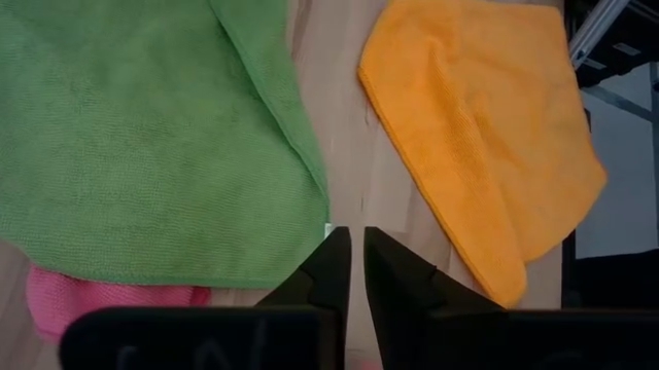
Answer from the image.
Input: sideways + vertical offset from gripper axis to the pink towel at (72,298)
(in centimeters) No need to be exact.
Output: Left by 15 centimeters, down by 6 centimeters
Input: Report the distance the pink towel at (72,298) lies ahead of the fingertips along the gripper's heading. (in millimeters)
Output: About 54 millimeters
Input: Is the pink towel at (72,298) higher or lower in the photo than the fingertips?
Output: Lower
